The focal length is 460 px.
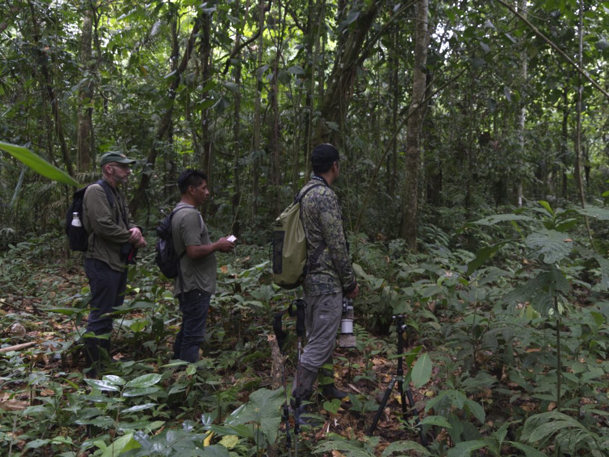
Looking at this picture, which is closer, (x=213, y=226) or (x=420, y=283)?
(x=420, y=283)

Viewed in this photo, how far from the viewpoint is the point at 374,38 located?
4832 millimetres

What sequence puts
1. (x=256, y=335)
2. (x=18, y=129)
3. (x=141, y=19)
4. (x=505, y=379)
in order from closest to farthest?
(x=505, y=379)
(x=256, y=335)
(x=141, y=19)
(x=18, y=129)

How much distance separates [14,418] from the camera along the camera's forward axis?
8.97 ft

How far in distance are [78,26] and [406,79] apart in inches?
298

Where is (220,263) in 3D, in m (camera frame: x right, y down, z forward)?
(-1.30, 0.54, 7.07)

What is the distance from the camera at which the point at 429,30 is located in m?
7.85

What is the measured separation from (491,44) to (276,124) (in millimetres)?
3461

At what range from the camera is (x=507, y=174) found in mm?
11023

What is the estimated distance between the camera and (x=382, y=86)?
13008 mm

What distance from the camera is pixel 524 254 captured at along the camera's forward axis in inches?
324

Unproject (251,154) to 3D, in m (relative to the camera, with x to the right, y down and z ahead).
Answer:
(-0.82, -1.14, 7.02)

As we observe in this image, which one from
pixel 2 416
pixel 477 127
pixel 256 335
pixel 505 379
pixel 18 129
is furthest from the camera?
pixel 477 127

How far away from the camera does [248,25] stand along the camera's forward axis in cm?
681

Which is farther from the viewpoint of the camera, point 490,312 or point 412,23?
point 412,23

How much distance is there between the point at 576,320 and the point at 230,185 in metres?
8.55

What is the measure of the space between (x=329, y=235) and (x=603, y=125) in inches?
445

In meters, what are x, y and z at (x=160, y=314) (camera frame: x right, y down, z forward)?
(-1.66, 0.99, 5.24)

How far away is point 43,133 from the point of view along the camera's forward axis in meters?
8.77

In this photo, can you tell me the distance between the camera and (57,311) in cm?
297

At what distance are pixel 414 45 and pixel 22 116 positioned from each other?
7450 mm

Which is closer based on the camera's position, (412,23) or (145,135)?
(412,23)

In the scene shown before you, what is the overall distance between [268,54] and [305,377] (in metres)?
12.1
